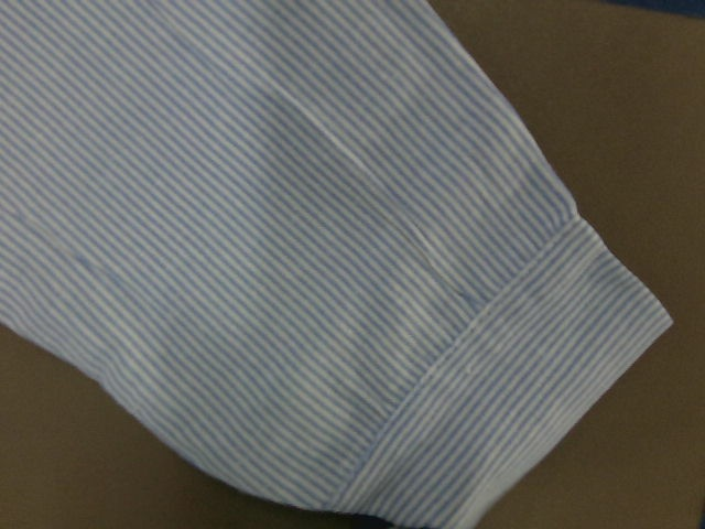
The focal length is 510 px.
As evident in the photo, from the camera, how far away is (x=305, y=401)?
141 millimetres

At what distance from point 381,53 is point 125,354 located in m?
0.107

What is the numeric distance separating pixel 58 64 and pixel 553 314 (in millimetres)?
149

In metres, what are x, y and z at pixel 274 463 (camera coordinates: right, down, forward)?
(-0.022, 0.056, 0.143)

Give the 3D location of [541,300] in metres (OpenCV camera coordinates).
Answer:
(0.052, 0.010, 0.141)

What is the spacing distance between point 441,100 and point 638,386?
3.91 inches

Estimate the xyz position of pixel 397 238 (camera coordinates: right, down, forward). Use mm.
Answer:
(12, -7, 139)

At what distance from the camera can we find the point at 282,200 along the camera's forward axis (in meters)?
0.138

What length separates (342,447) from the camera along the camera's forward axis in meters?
0.142

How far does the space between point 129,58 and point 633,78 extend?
0.135m

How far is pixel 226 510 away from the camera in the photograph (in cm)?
15.0

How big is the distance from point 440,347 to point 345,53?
83mm

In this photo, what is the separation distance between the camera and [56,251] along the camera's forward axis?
0.140 metres

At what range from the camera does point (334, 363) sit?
0.141 meters

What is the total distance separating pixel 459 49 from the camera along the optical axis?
0.134m

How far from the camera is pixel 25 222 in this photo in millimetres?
139

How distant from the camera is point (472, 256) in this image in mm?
141
